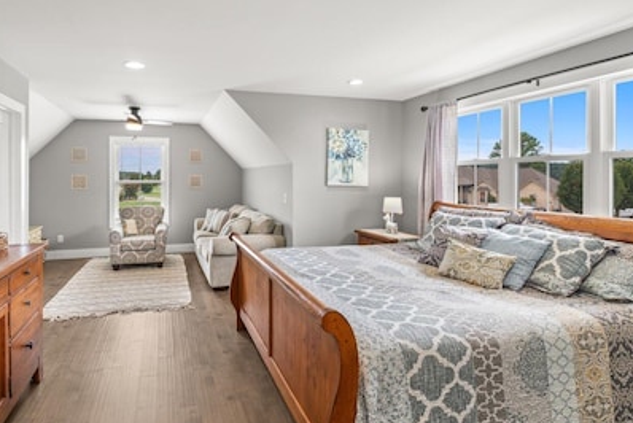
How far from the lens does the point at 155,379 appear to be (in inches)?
96.4

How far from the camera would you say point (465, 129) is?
4.25 m

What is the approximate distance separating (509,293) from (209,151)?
5348 millimetres

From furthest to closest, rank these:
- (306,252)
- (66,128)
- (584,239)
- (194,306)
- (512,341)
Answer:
(66,128), (194,306), (306,252), (584,239), (512,341)

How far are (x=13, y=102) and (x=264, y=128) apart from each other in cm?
256

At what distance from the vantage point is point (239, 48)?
8.92ft

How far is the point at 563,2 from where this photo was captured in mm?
2370

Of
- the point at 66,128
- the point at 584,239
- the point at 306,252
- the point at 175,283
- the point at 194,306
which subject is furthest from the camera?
the point at 66,128

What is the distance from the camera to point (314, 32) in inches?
99.8

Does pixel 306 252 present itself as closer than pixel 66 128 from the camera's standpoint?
Yes

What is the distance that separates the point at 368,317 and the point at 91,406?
178 centimetres

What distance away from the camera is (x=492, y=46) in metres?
3.10

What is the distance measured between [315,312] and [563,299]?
4.99 feet

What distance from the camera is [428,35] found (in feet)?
9.07

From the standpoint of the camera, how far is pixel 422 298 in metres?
2.20

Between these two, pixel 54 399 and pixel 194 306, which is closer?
pixel 54 399

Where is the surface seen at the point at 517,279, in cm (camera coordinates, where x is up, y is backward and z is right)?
(-39, -255, 116)

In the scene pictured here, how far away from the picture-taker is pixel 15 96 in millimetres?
2752

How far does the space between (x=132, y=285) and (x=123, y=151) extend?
2.81m

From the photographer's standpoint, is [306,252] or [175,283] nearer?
[306,252]

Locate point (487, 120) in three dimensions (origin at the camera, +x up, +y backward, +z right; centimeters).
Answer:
(96, -402, 164)

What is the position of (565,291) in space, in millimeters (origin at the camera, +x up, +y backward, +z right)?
(-427, -2403, 1333)

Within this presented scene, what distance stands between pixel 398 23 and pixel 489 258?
5.41 ft
